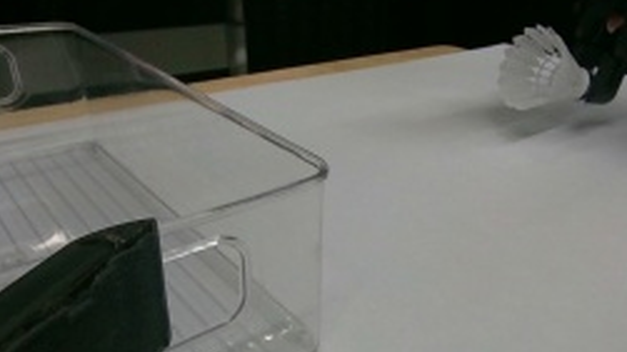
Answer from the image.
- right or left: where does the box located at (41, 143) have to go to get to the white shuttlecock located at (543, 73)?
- right
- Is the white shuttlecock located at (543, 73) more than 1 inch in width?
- yes
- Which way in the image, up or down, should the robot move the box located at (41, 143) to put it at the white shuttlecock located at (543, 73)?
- up
